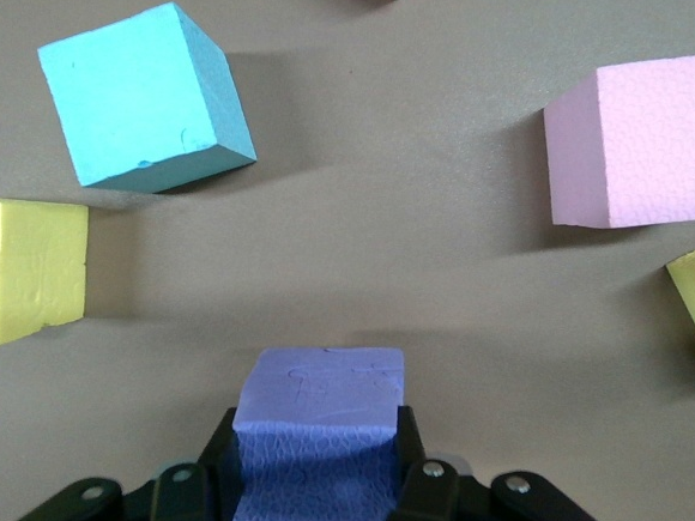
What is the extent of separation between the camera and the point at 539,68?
0.227 meters

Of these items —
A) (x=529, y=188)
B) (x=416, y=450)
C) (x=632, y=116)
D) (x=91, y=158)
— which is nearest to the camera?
(x=416, y=450)

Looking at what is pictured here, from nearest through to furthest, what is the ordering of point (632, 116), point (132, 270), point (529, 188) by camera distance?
1. point (632, 116)
2. point (529, 188)
3. point (132, 270)

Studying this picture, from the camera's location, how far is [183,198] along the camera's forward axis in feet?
0.811

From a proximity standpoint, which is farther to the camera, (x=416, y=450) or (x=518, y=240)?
(x=518, y=240)

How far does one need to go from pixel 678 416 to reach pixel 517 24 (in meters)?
0.215

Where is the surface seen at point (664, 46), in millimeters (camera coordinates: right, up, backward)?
(154, 104, -222)

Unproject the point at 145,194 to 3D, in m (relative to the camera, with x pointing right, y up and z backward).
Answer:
(-0.108, 0.035, -0.249)

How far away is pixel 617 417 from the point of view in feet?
0.776

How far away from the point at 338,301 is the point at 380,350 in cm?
6.5

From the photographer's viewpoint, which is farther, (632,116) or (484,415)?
(484,415)

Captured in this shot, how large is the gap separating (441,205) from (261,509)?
0.160 m

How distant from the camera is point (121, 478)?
0.262 m

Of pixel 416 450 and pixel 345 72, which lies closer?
pixel 416 450

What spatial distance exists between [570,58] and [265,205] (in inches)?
6.69

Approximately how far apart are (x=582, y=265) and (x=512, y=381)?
0.069m

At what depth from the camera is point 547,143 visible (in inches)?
8.99

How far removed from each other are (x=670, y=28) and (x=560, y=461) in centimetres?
22.4

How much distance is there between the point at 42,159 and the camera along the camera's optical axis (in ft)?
0.827

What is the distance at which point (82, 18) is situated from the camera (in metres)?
0.245

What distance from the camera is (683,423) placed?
0.768 ft

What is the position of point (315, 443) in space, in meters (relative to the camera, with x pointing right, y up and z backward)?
(-0.009, -0.053, -0.133)

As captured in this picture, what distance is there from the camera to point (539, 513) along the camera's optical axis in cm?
9.7
